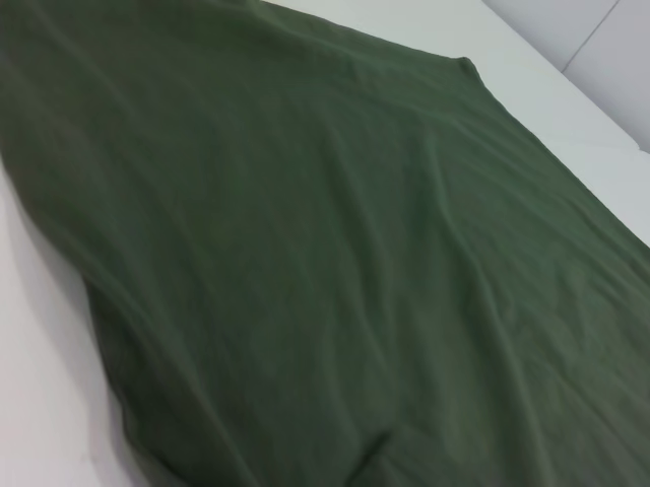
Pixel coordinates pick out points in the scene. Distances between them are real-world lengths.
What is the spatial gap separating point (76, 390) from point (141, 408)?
0.02 metres

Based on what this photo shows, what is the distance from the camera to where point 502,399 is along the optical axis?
0.29m

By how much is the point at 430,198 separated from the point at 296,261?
145 mm

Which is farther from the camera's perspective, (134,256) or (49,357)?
(134,256)

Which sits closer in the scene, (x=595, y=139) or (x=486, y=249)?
(x=486, y=249)

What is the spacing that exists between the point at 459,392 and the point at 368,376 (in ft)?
0.16

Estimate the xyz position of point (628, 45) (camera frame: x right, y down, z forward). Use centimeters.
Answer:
(43.1, -28.3, 87.0)

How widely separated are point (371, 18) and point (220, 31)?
10.41 inches

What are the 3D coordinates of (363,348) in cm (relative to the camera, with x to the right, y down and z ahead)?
(2.0, 4.5, 27.4)

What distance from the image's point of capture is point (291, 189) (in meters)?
0.34

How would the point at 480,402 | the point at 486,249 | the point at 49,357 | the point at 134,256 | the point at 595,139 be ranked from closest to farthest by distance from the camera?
the point at 49,357 → the point at 134,256 → the point at 480,402 → the point at 486,249 → the point at 595,139

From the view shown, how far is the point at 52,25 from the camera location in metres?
0.34

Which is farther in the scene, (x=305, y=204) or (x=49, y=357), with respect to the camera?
(x=305, y=204)

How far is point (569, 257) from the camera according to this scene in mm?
450

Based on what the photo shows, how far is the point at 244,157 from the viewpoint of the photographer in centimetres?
34.0

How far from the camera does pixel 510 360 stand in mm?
314

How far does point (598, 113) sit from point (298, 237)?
69.2 centimetres

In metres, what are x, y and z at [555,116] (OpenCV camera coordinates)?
(0.274, -0.153, 0.724)

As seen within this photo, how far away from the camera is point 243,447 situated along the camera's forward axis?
208 millimetres

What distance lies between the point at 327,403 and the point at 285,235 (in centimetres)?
9.6

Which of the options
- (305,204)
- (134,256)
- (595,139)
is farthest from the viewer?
(595,139)

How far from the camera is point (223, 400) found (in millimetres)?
218

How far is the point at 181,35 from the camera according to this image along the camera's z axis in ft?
1.32
